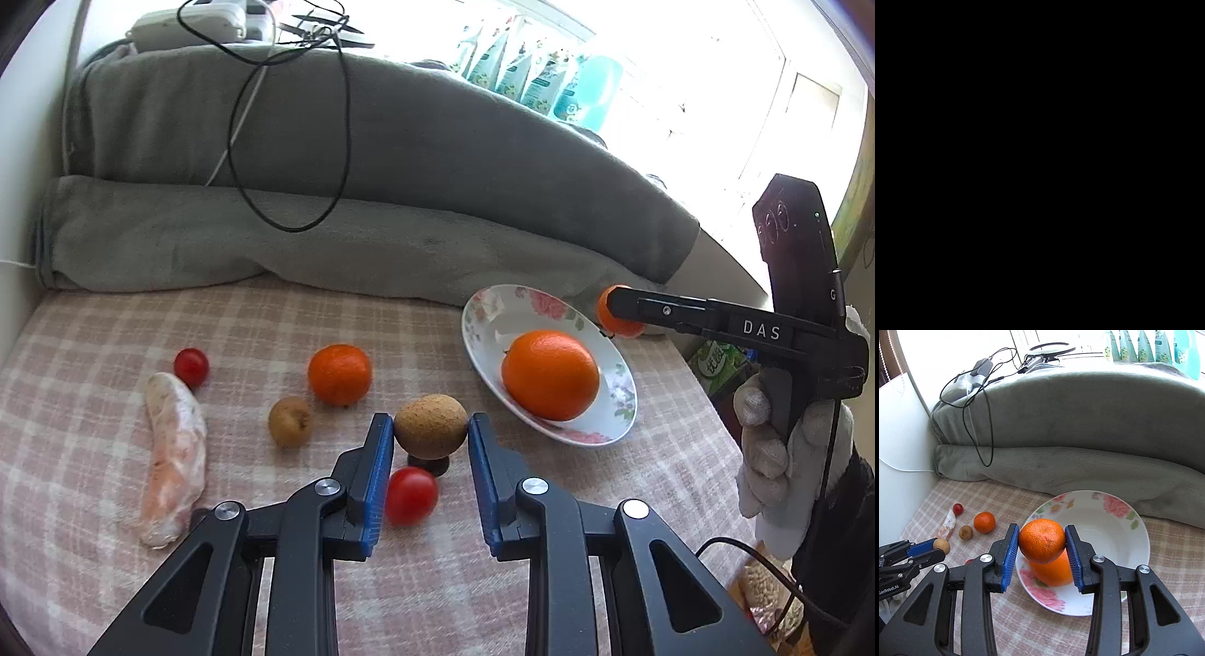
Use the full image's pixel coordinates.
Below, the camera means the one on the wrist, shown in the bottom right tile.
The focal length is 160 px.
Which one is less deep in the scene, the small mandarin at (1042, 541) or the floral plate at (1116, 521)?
the small mandarin

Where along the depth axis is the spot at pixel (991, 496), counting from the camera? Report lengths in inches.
13.2in

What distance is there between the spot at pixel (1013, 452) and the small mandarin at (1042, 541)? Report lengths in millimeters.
230mm

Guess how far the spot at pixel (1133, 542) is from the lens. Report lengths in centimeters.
17.7cm

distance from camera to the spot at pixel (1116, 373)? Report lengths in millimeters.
138mm

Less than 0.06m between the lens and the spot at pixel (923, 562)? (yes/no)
no

